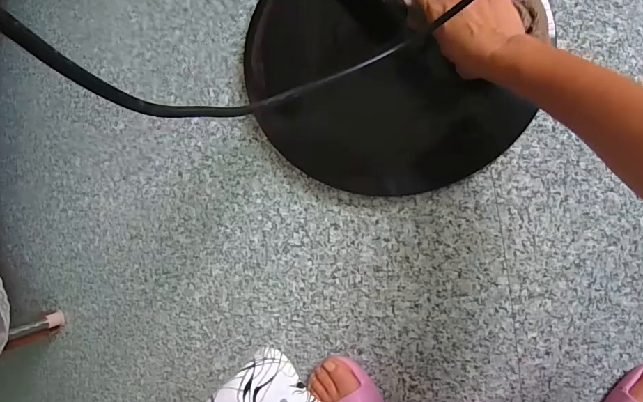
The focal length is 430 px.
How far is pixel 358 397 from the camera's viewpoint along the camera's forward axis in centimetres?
47.2

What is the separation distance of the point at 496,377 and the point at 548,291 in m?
0.121

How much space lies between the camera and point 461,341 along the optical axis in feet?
1.504

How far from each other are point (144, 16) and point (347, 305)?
0.582m

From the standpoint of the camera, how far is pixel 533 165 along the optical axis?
0.425 metres

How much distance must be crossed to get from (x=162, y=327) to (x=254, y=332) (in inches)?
7.16

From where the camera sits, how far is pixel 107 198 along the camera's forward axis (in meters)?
0.681

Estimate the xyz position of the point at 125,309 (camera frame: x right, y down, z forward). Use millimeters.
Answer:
(-347, 172, 674)

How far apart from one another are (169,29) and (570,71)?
586 millimetres

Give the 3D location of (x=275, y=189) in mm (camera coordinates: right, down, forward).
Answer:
(-59, -16, 546)

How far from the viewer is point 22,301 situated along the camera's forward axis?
2.765 feet

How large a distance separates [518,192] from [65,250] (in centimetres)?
80.3

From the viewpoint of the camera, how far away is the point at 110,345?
69.8 cm

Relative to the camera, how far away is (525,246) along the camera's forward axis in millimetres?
430

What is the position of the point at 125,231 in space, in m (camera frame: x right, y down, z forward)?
(-0.329, 0.039, 0.663)

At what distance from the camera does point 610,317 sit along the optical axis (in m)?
0.393

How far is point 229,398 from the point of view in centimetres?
26.7

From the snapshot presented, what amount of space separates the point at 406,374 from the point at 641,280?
0.308 m
